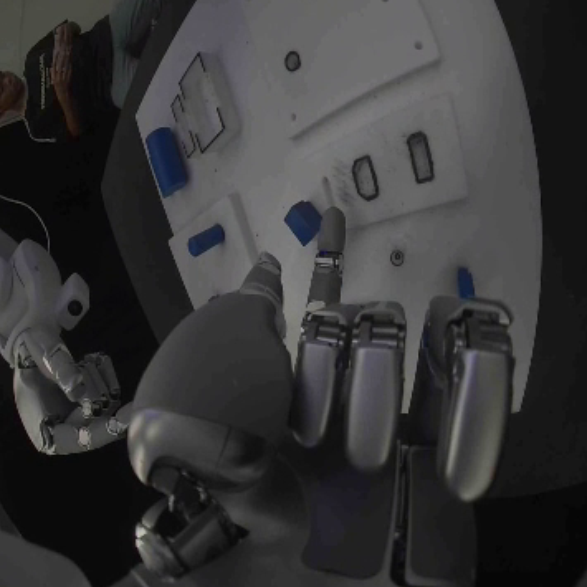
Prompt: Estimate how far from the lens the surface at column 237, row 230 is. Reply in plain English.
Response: About 19.8 cm from the camera.

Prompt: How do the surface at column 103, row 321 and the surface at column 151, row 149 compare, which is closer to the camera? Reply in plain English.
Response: The surface at column 151, row 149 is closer.

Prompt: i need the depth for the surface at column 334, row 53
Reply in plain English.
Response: It's about 10.4 cm away.

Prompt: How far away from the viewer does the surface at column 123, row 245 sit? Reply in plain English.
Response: It's roughly 41.2 cm from the lens.

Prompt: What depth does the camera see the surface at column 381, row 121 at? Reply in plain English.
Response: 11.0 cm or so.

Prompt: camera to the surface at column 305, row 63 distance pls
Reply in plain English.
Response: That's 11.5 cm.

